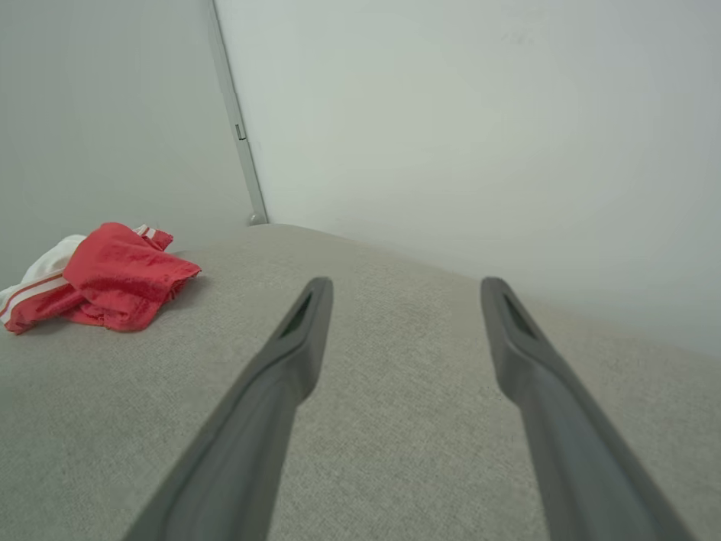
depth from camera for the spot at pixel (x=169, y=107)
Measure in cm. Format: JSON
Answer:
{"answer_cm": 80.5}
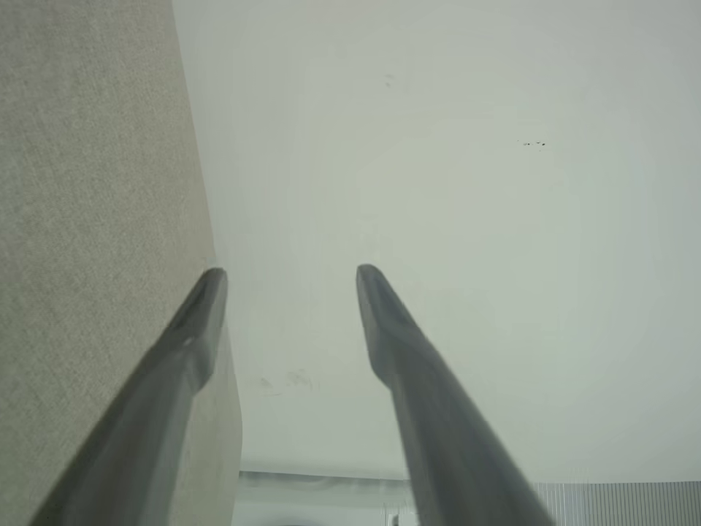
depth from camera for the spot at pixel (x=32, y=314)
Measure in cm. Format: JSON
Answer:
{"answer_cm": 14.6}
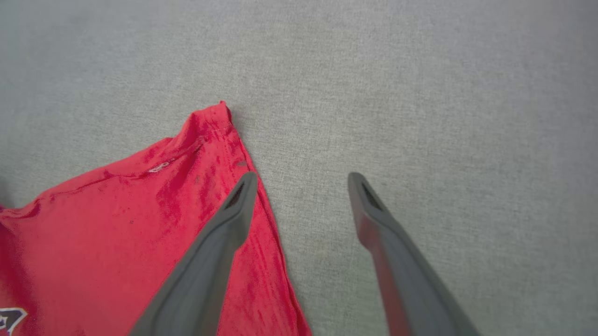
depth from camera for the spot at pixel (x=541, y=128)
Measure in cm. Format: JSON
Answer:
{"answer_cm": 17.2}
